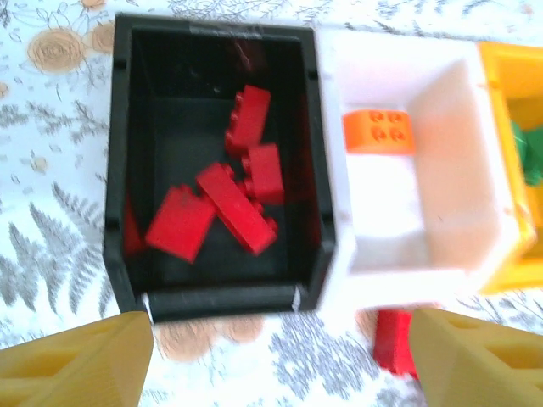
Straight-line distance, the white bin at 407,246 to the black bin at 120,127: 9 inches.
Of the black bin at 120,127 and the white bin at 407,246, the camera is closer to the black bin.
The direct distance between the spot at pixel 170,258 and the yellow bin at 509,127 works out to 10 inches.
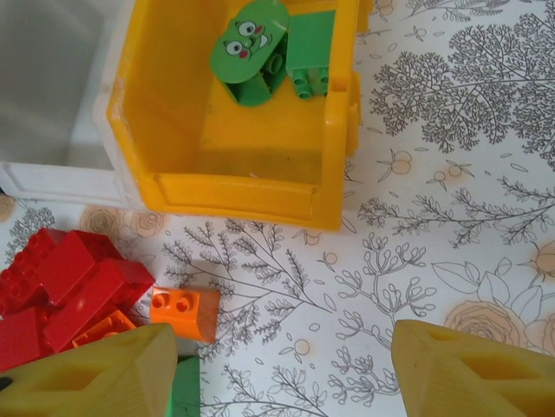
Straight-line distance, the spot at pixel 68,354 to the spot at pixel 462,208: 8 inches.
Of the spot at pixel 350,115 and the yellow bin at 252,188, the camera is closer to the spot at pixel 350,115.
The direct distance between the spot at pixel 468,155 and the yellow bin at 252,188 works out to 5 inches.
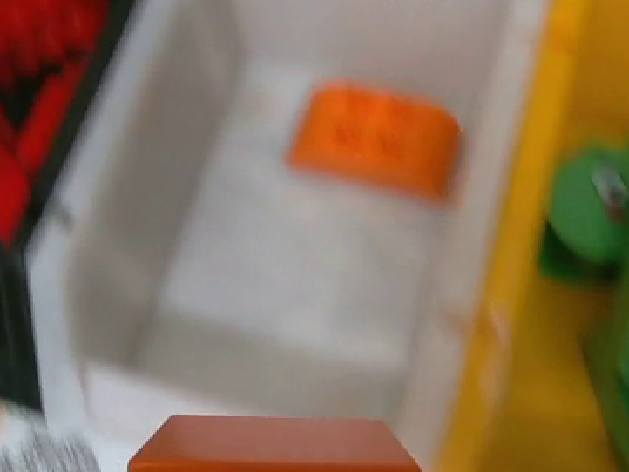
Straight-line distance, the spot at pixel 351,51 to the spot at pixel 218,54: 2 inches.
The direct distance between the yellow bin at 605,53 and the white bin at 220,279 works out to 6 inches.
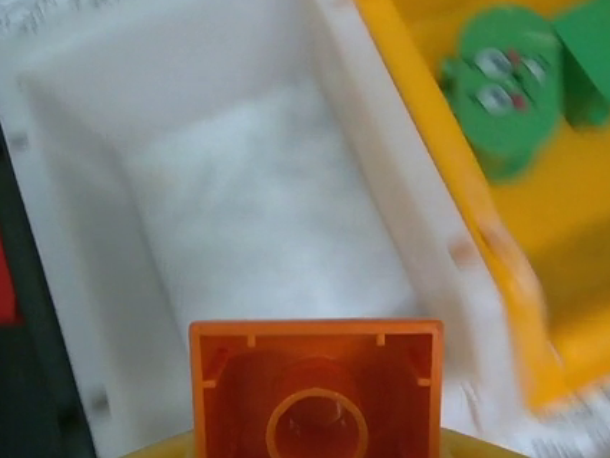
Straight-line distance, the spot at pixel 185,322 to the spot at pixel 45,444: 3 inches.
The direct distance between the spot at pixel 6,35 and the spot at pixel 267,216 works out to 7 inches.
